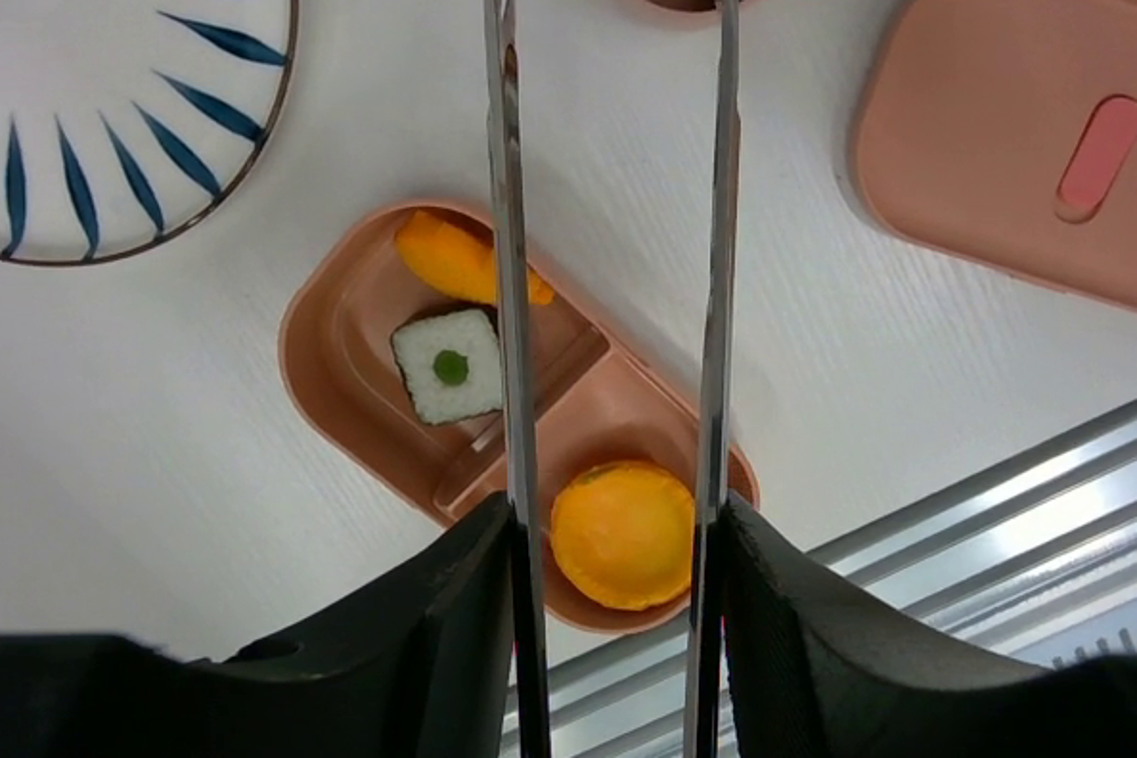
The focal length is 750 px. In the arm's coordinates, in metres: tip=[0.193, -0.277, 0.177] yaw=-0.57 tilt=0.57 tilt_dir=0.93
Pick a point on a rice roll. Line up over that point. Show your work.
Rice roll: pixel (448, 355)
Where the gripper would land: (601, 354)
Offset right in the image ≈ -0.058 m
Offset up in the image ≈ 0.000 m
Image right, in the arm's axes = (cos(yaw), sin(yaw)) = (cos(-0.57), sin(-0.57)) = (0.842, -0.540)
Image up, in the arm's axes = (-sin(yaw), cos(yaw)) = (0.540, 0.842)
Move = offset right * image right + offset up * image up = -0.058 * (0.842, -0.540) + 0.000 * (0.540, 0.842) = (-0.049, 0.031) m
Goal = tip + move = (0.193, -0.277) + (-0.049, 0.031) = (0.144, -0.246) m
Length of the move = sqrt((-0.049)^2 + 0.031^2) = 0.058 m
Lined up before the move (within 0.02 m)? 0.058 >= 0.02, so no
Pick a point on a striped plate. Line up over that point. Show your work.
Striped plate: pixel (136, 66)
Where the gripper would land: (601, 354)
Offset right in the image ≈ -0.165 m
Offset up in the image ≈ 0.103 m
Image right, in the arm's axes = (cos(yaw), sin(yaw)) = (cos(-0.57), sin(-0.57)) = (0.842, -0.540)
Image up, in the arm's axes = (-sin(yaw), cos(yaw)) = (0.540, 0.842)
Move = offset right * image right + offset up * image up = -0.165 * (0.842, -0.540) + 0.103 * (0.540, 0.842) = (-0.083, 0.176) m
Goal = tip + move = (0.193, -0.277) + (-0.083, 0.176) = (0.110, -0.101) m
Length of the move = sqrt((-0.083)^2 + 0.176^2) = 0.195 m
Lined up before the move (within 0.02 m)? 0.195 >= 0.02, so no
